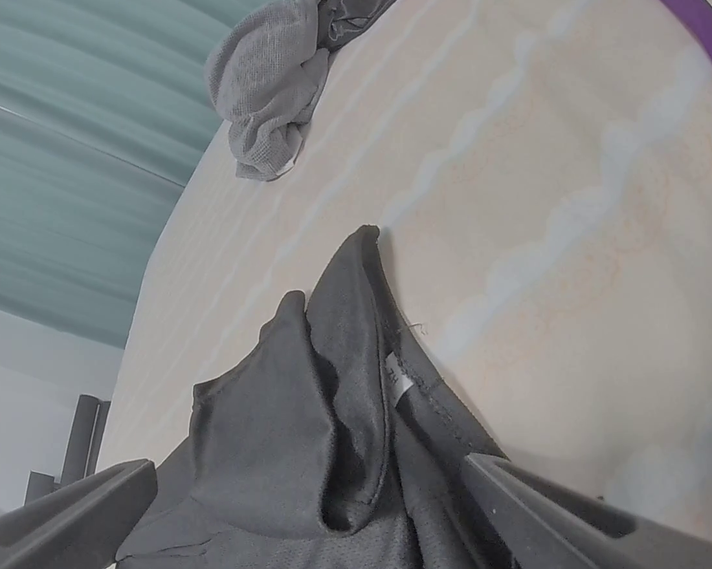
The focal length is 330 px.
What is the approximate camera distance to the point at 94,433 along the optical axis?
177.1 centimetres

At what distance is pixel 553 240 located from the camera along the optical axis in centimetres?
11.1

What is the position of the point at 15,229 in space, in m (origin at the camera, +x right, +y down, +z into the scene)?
(-2.007, -0.363, 1.364)

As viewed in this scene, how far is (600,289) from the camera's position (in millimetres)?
93

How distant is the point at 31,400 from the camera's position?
155.2cm

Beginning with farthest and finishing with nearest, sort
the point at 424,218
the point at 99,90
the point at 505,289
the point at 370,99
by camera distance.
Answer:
the point at 99,90
the point at 370,99
the point at 424,218
the point at 505,289

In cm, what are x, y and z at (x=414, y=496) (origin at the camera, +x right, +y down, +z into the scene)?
(2.1, 6.8, 9.8)

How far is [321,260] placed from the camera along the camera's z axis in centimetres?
21.9

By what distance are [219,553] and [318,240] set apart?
215 millimetres

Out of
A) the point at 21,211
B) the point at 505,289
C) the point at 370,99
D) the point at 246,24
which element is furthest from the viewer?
the point at 21,211

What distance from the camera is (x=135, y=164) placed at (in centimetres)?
140.3

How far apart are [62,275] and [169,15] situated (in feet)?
5.697

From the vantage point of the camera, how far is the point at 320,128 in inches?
12.18

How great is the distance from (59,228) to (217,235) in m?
1.840

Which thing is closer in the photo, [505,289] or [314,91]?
[505,289]

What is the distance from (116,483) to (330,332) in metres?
0.107

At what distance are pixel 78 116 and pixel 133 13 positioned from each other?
0.543m

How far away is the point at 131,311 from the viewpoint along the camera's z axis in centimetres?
209.0

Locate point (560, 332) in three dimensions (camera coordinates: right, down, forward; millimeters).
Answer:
(65, 14, 99)

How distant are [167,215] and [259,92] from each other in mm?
1653

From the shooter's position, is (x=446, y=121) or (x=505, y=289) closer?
(x=505, y=289)

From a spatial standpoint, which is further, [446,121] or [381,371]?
[446,121]

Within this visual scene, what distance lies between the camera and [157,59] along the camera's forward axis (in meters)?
1.117
